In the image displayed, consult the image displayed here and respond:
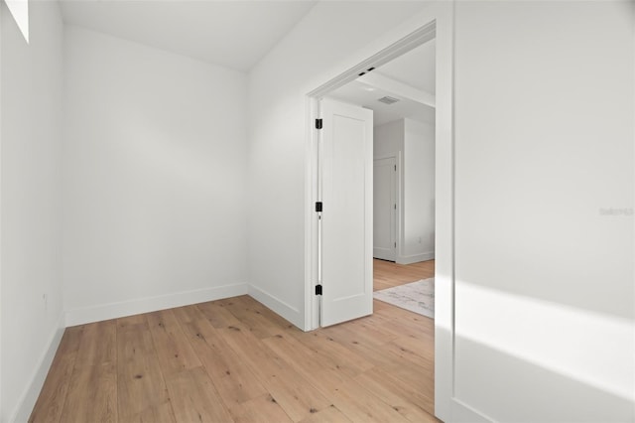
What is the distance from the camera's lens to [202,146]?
3.49 meters

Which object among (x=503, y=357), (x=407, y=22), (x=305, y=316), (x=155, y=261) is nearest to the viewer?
(x=503, y=357)

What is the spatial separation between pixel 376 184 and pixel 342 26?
4510mm

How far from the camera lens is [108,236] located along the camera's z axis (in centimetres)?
297

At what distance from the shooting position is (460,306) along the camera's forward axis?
146 centimetres

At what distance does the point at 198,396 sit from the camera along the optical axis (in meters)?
1.75

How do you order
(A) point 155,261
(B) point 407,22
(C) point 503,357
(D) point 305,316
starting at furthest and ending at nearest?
(A) point 155,261 > (D) point 305,316 > (B) point 407,22 > (C) point 503,357

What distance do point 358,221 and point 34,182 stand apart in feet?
8.14

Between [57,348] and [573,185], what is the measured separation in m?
3.42

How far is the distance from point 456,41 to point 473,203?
0.80m

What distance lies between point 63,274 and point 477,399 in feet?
11.1

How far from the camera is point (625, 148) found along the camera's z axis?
100 centimetres

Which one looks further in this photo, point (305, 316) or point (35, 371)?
point (305, 316)

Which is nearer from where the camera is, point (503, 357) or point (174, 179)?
point (503, 357)

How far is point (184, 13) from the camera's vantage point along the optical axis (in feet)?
8.55

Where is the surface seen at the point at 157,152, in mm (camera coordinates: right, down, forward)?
(-1722, -634, 3215)

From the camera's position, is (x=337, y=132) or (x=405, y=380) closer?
(x=405, y=380)

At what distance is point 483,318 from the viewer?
1.37 metres

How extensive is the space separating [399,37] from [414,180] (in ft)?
15.0

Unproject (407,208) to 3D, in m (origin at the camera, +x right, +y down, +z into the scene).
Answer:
(1.79, -0.07, 5.98)

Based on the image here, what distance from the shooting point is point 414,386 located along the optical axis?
72.6 inches

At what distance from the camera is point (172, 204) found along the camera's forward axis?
3305 mm

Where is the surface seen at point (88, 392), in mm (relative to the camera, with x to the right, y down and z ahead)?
(-1362, 1079, 1782)
